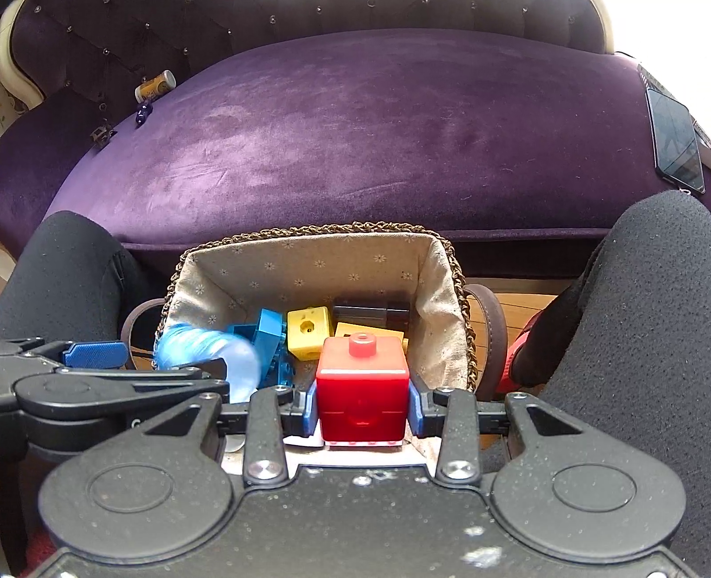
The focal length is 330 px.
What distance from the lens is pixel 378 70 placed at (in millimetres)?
366

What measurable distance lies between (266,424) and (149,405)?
0.175ft

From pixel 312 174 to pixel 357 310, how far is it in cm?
12.9

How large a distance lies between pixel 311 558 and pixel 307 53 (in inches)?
23.04

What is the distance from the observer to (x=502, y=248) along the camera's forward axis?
0.848 feet

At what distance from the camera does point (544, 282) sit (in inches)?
11.33

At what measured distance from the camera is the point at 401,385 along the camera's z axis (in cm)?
11.0

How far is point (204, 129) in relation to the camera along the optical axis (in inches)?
14.00

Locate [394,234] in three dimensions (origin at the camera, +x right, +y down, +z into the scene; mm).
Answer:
(22, -45, 242)

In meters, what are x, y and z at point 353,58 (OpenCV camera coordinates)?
(-0.017, -0.345, 0.394)

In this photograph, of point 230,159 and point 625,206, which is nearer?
point 625,206

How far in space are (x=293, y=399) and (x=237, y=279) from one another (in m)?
0.217

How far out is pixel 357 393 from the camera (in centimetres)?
11.0

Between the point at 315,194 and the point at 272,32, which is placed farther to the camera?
the point at 272,32

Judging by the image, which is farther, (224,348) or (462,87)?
(462,87)

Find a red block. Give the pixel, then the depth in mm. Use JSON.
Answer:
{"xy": [362, 391], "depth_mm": 110}

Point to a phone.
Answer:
(676, 138)

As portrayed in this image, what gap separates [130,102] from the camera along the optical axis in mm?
481

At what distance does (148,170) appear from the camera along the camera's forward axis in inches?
13.32
